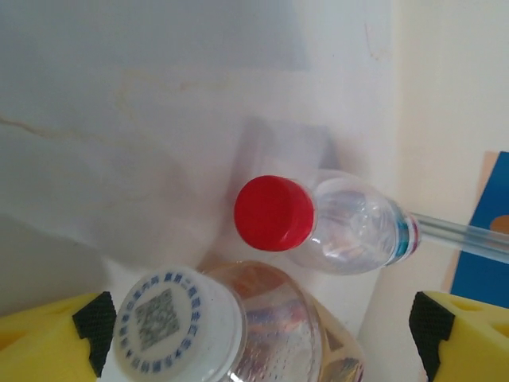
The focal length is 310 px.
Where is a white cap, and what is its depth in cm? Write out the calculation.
Location: (179, 325)
Opposite edges: (115, 324), (242, 324)
Apparent size = 242 - 115 = 127 px
Physical size ≈ 3.3 cm
Distance from the camera = focal length * physical size / apparent size = 310 * 3.3 / 127 = 8.1 cm
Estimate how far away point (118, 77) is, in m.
0.087
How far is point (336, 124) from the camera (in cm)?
23.6
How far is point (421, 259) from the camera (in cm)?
64.9
